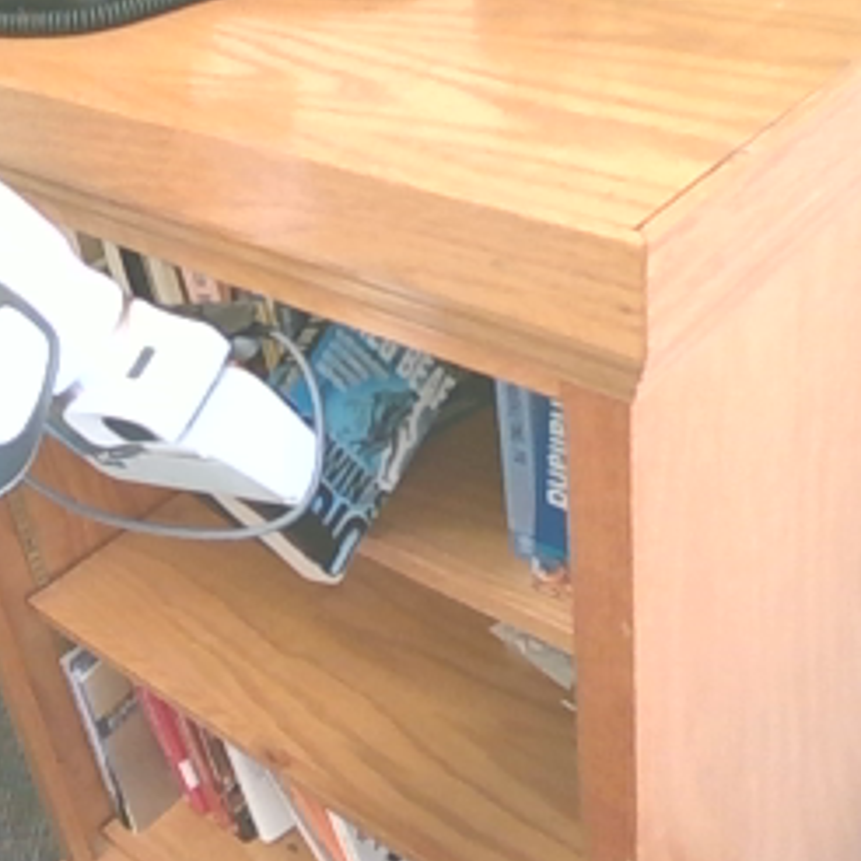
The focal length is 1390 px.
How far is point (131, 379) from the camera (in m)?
0.718
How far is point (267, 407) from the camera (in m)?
0.719
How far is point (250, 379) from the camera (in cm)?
71.9
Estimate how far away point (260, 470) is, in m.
0.714
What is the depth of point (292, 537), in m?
0.824
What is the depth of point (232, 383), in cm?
71.8
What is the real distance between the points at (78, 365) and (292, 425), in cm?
11.5
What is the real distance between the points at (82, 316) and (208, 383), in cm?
7.4
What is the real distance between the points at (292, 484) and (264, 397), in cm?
4.8
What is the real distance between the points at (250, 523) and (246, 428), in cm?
14.8
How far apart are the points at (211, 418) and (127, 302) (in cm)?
8.1
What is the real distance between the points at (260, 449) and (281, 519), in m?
0.111
